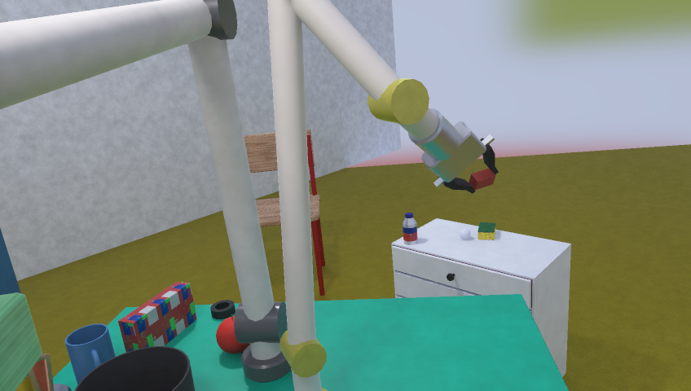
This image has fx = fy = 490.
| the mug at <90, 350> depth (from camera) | 0.86 m |
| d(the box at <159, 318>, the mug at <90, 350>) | 0.15 m |
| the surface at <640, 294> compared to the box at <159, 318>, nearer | the box at <159, 318> |
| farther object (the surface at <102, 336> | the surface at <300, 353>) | the surface at <102, 336> |
